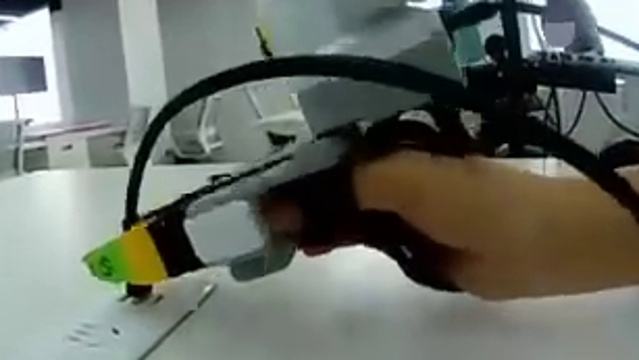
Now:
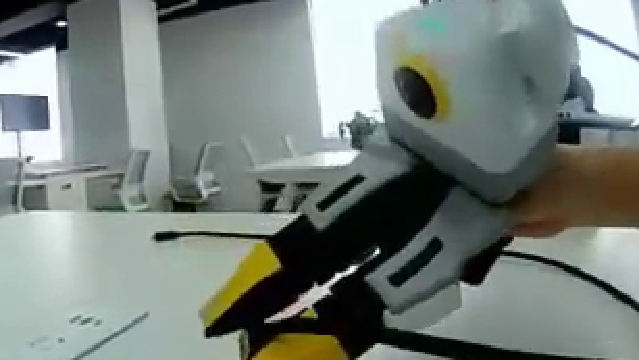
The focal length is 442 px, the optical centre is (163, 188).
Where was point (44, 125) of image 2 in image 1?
[41, 87]
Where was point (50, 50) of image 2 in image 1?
[44, 12]
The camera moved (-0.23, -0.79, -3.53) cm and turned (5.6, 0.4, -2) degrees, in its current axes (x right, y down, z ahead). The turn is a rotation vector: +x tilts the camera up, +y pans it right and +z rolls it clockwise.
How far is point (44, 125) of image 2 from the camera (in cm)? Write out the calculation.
Same point in image 1: (41, 87)
Lens distortion: small
Without the rotation = (41, 87) rotated by (-5.6, -0.4, 2) degrees = (43, 127)
Disparity in y = 127 - 125 = 2 px, too small to triangulate
Estimated depth ~ 390.6 cm
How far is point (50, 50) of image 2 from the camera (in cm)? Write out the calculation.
Same point in image 1: (44, 12)
Lens distortion: too large to triangulate
Estimated depth ~ 567.6 cm
